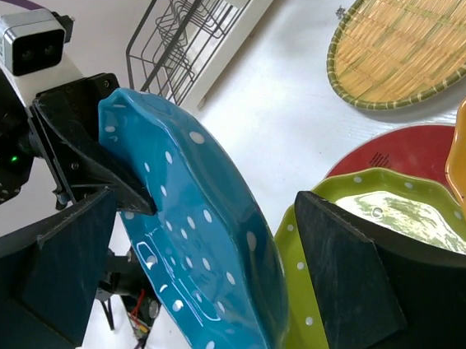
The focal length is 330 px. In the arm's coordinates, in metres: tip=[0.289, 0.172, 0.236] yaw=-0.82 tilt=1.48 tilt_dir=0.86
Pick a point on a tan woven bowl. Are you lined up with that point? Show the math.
Tan woven bowl: at (399, 48)
Spot straight below the gripper: (413, 267)
Error right in the image ≈ 0.058 m, after correcting for the viewing angle (in raw pixels, the point is left of the landing spot)
Error up in the image ≈ 0.217 m
Image right, in the arm's axes = (cos(yaw), sin(yaw)) = (cos(-0.82), sin(-0.82)) = (0.682, -0.731)
Image up, in the arm's axes = (-sin(yaw), cos(yaw)) = (0.731, 0.682)
Move = error right × image right + error up × image up = 0.058 × (0.682, -0.731) + 0.217 × (0.731, 0.682) = (0.198, 0.106) m
Goal = tip + move = (0.289, 0.172) + (0.198, 0.106) = (0.487, 0.278) m
Distance to move = √(0.198² + 0.106²) = 0.225 m
Lined up (within 0.02 m)? 0.225 ≥ 0.02, so no
